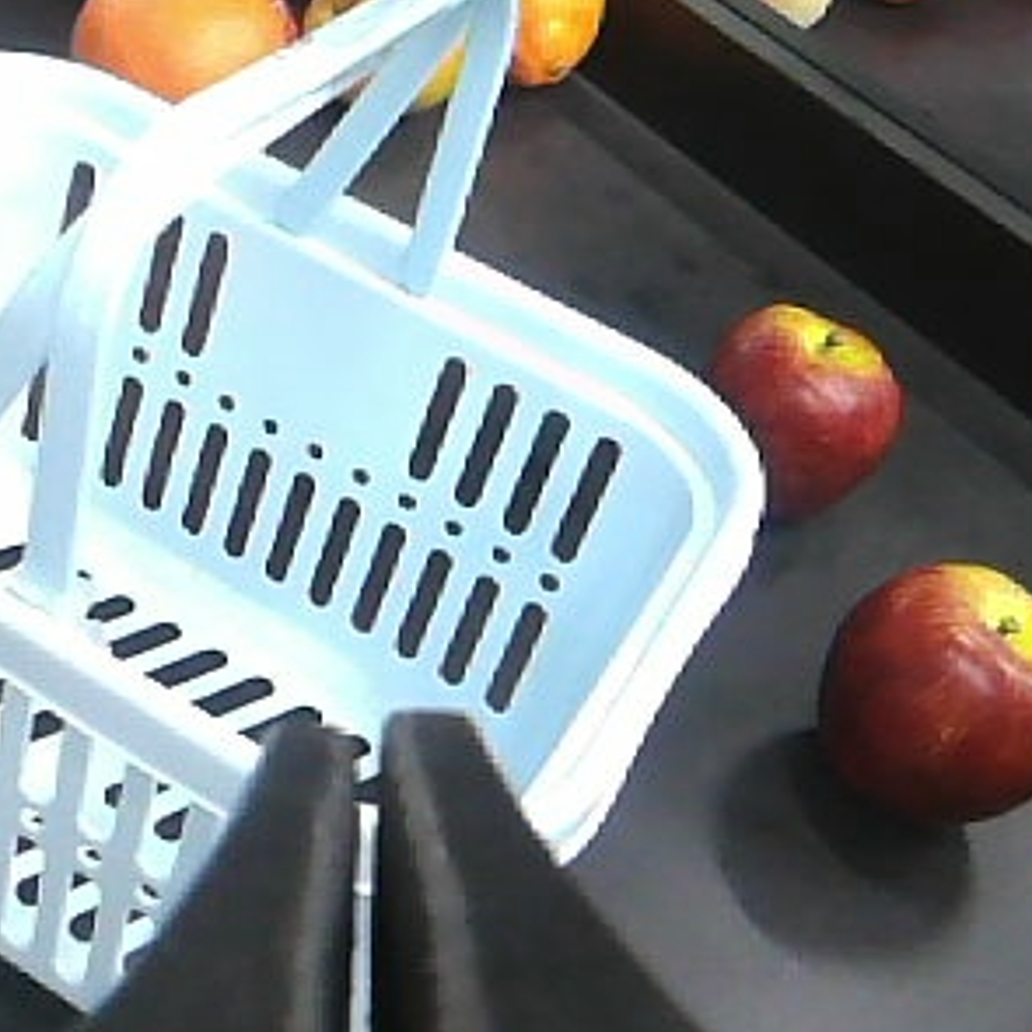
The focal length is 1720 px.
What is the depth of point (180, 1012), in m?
0.079
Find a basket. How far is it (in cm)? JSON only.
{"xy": [71, 449], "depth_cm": 31.9}
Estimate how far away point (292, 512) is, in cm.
55.8
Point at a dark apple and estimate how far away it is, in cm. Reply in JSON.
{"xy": [956, 683], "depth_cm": 51.4}
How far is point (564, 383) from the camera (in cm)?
46.9
